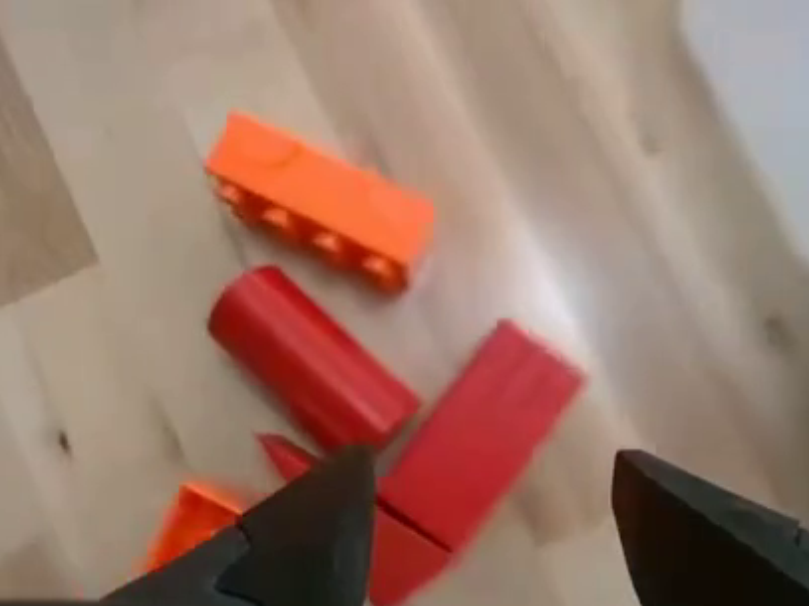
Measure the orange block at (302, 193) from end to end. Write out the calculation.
Physical size ≈ 6.5 cm
Edge pixels: (214, 151), (421, 251)
Size in the image = √((421 − 214)² + (251 − 151)²) = 230 px
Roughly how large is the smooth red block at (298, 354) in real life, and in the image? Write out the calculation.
Physical size ≈ 6.3 cm
Edge pixels: (226, 288), (389, 439)
Size in the image = √((389 − 226)² + (439 − 288)²) = 222 px
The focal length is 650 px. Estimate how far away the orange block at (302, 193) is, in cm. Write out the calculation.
Distance = focal length × physical size / size in the image = 650 × 6.5 / 230 = 18.4 cm
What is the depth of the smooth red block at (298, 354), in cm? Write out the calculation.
Distance = focal length × physical size / size in the image = 650 × 6.3 / 222 = 18.4 cm
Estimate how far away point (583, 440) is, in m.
0.206
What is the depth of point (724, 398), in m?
0.207
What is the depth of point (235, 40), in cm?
21.9
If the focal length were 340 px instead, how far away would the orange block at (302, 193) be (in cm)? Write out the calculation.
Distance = focal length × physical size / size in the image = 340 × 6.5 / 230 = 9.6 cm
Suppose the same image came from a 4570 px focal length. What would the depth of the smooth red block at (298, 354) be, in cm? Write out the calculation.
Distance = focal length × physical size / size in the image = 4570 × 6.3 / 222 = 129.7 cm
